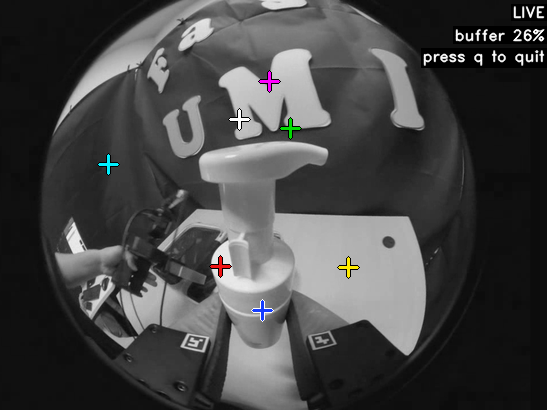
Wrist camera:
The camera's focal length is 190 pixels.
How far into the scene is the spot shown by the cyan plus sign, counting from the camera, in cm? 63.3
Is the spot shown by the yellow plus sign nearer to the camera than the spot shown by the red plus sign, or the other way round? spot shown by the red plus sign
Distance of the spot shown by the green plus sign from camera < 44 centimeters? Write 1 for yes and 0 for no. 0
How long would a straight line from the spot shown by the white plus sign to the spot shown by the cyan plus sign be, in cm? 68.9
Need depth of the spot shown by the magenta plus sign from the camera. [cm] 51.4
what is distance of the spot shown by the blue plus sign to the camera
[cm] 8.4
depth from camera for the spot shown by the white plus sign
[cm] 62.8
